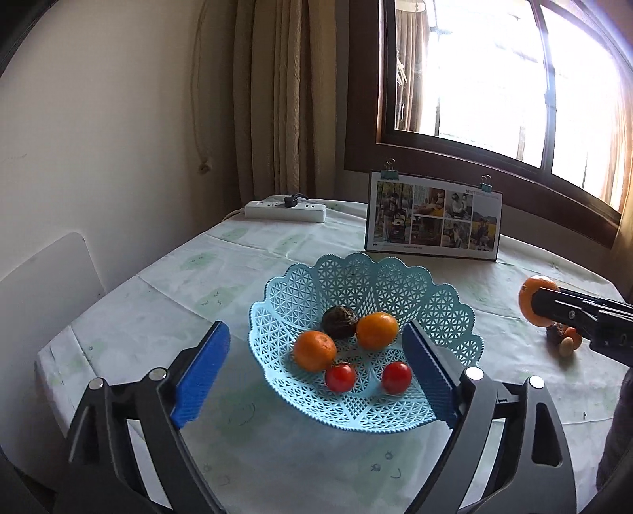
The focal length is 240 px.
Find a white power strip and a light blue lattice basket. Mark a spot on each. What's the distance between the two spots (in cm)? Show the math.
White power strip: at (285, 210), depth: about 53.7 cm
Light blue lattice basket: at (358, 273), depth: about 30.0 cm
Gap in the image plane: about 17.5 cm
Depth gap = 53.7 - 30.0 = 23.7 cm
Straight-line distance = sqrt(gap in the image plane^2 + depth gap^2) = sqrt(17.5^2 + 23.7^2) = 29.5 cm
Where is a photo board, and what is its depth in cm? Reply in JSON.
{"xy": [433, 218], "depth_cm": 40.6}
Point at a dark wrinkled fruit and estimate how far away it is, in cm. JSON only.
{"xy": [339, 322], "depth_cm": 24.3}
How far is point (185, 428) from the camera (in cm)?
15.0
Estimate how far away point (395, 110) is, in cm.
79.2
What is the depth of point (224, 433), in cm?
15.4
